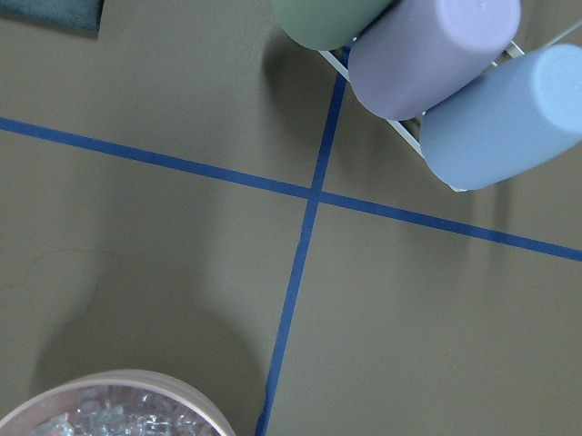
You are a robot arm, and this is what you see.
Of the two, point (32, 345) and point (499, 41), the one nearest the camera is point (499, 41).
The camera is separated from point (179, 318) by 37.0 cm.
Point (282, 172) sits 37.4 cm from the camera.
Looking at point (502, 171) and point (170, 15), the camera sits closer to point (502, 171).
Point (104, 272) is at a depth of 36.5 cm.
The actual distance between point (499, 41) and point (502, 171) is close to 8.6 cm.
